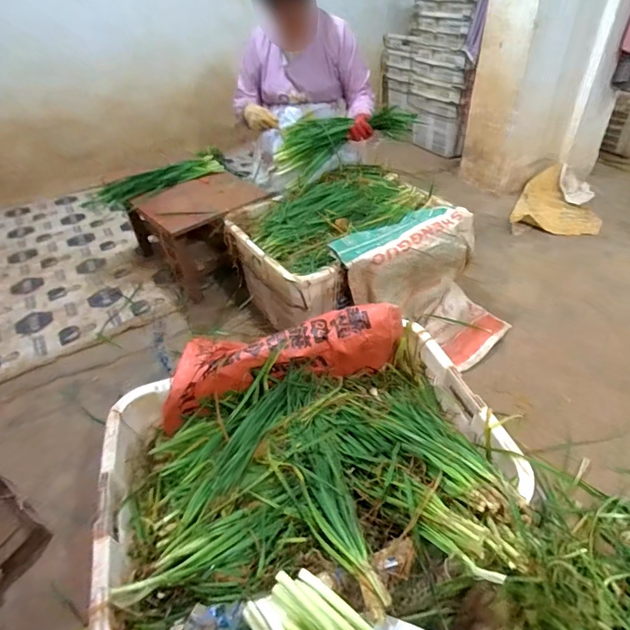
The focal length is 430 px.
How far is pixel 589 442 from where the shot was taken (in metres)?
1.120

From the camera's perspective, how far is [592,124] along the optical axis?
7.370ft

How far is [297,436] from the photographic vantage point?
2.927ft

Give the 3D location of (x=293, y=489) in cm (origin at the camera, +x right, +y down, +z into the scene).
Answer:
(-3.9, 32.3, 80.2)

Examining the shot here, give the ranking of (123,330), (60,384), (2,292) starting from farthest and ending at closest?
(2,292)
(123,330)
(60,384)

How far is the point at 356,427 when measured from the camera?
87.6 cm

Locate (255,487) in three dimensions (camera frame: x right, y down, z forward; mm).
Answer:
(-113, 329, 828)

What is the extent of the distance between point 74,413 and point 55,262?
1.200 meters

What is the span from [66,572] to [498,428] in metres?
1.028

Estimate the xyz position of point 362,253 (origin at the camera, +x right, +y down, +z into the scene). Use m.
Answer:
(0.138, -0.178, 1.218)

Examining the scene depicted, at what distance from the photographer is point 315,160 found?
1571mm

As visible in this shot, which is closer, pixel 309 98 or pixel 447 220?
pixel 447 220

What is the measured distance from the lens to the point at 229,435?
0.905m

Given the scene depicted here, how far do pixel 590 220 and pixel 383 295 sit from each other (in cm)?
142.7

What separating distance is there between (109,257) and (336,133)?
4.434ft

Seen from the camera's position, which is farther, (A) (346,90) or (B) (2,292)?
(B) (2,292)

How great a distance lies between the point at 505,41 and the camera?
196.1 centimetres

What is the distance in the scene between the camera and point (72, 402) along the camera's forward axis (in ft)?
4.666

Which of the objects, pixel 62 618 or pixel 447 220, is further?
pixel 447 220

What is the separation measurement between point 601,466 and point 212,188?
1.542m

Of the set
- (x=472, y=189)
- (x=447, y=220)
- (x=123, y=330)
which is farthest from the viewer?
(x=472, y=189)

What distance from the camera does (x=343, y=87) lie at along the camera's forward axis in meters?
1.747

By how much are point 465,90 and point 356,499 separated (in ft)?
8.279
